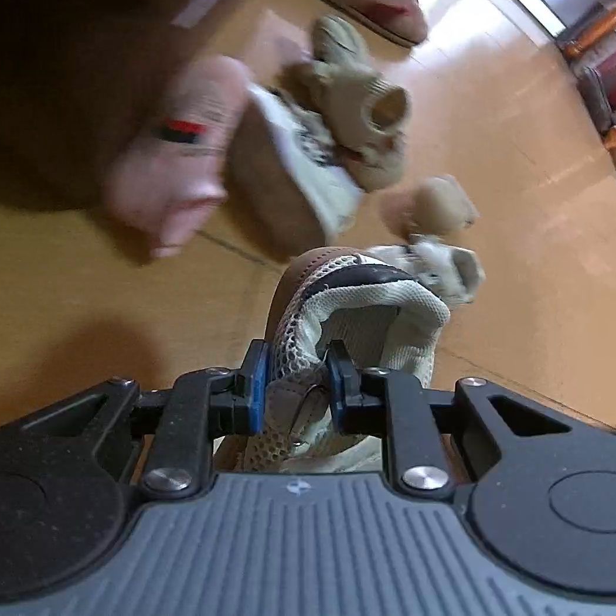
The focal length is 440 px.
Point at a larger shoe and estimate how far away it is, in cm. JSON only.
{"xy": [331, 294], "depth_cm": 14.0}
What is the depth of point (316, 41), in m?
0.464
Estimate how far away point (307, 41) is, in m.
0.532
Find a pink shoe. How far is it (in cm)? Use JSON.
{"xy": [165, 189], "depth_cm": 26.9}
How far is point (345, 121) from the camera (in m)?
0.398
